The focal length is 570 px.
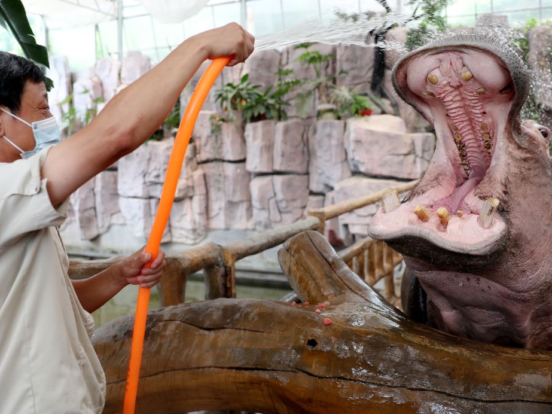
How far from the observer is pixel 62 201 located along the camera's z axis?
0.87m

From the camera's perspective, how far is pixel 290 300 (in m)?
2.93

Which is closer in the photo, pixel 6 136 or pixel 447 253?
pixel 6 136

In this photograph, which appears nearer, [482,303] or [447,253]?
[447,253]

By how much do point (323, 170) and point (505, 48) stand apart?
938 centimetres

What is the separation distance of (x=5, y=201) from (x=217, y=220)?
10929 mm

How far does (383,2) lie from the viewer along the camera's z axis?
95.7 inches

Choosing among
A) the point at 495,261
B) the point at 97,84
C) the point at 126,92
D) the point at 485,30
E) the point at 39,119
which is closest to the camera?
the point at 126,92

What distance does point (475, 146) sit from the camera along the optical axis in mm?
1463

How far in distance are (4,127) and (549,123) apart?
929 cm

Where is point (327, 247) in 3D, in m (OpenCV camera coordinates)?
(0.15, 0.12, 1.69)

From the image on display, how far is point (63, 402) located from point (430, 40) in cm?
122

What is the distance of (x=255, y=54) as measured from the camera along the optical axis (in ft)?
39.3

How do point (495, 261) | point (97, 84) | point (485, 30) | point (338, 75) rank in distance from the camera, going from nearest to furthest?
point (495, 261) < point (485, 30) < point (338, 75) < point (97, 84)

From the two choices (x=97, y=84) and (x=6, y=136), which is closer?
(x=6, y=136)

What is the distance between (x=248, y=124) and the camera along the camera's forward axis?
427 inches

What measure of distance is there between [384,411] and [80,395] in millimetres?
572

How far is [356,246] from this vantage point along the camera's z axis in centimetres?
370

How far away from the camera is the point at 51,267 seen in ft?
3.23

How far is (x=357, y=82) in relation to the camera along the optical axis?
11.1 m

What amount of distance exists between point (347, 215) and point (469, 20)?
3.83m

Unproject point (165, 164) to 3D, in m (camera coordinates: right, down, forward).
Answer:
(-2.18, -0.84, 11.21)

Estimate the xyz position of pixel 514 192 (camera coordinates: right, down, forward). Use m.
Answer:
(0.57, -0.03, 1.36)
